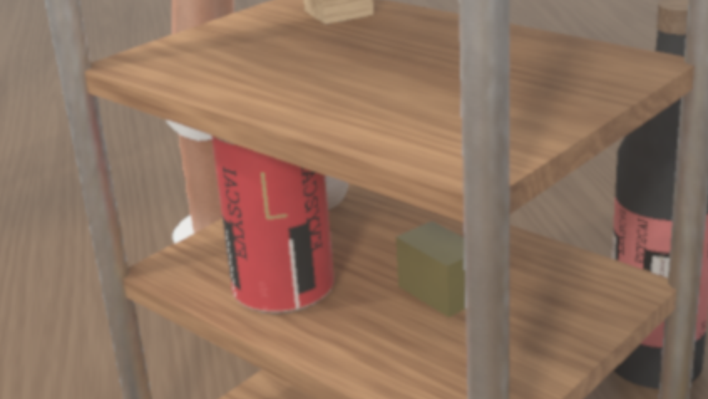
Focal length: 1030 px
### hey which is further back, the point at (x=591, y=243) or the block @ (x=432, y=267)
point at (x=591, y=243)

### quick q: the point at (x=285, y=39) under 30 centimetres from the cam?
No.

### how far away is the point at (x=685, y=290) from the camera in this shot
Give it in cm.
63.7

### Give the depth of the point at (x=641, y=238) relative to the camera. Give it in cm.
75.7

